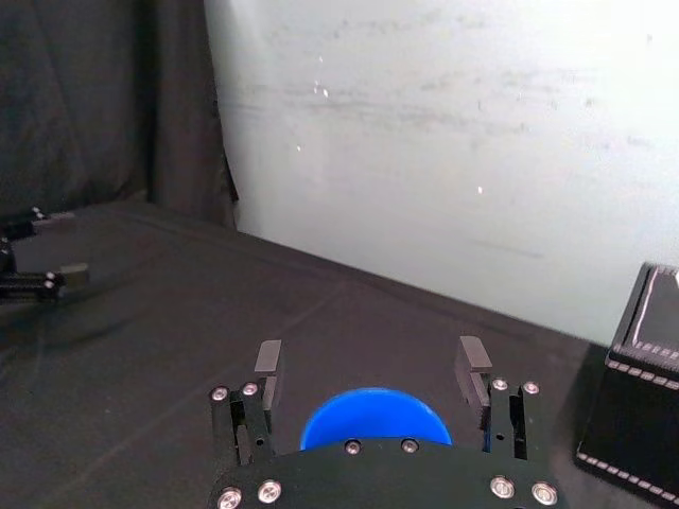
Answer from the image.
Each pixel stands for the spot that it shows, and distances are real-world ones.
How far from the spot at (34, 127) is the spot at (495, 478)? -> 84.7 centimeters
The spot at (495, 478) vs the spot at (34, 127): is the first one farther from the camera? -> no
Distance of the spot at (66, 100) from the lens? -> 70.8 centimeters
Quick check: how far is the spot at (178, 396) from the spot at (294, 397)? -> 9.4 centimeters
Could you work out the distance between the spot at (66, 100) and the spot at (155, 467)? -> 69.3 centimeters
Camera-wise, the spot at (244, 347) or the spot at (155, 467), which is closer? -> the spot at (155, 467)
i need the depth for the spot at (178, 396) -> 33.3 centimeters
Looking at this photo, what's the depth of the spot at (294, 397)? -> 32.8 centimeters
